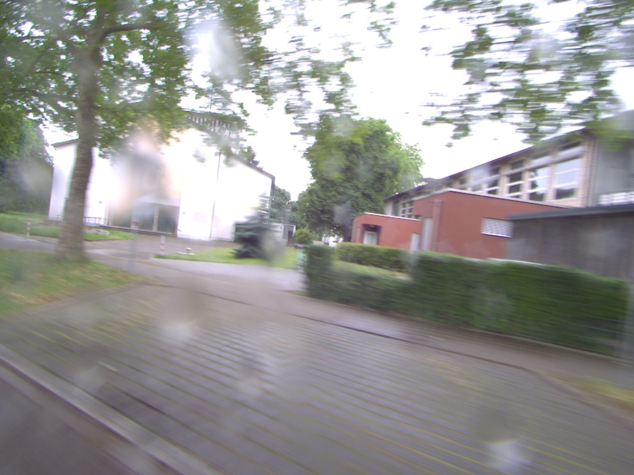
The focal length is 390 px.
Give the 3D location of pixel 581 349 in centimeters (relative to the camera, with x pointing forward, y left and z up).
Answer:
(747, -512, -209)

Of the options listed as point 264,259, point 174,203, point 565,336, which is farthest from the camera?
point 174,203

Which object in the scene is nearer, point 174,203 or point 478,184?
point 478,184

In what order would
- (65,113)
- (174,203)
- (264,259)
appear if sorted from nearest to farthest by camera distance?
(65,113) → (264,259) → (174,203)

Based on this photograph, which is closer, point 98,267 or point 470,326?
point 470,326

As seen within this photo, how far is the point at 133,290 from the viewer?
8719 mm

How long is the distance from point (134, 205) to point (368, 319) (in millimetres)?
44479

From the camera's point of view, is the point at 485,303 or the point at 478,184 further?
the point at 478,184

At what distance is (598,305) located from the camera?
7.27 metres

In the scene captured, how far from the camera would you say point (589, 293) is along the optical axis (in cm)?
738

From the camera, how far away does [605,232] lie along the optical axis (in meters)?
9.22

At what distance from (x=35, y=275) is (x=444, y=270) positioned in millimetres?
9120

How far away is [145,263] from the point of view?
14917 mm

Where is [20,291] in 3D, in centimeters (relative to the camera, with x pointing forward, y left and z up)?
(680, 515, -91)

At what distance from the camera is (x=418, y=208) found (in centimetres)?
2081

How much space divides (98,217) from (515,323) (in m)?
46.9

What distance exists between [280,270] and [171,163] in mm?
34934

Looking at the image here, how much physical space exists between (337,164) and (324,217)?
30.0 m

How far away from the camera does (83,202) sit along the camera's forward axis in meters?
10.8

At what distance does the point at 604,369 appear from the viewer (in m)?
6.10

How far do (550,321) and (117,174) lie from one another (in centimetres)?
4776

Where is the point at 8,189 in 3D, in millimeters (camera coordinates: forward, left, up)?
(50044, 39156, 5829)

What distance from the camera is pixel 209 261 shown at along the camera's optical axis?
698 inches
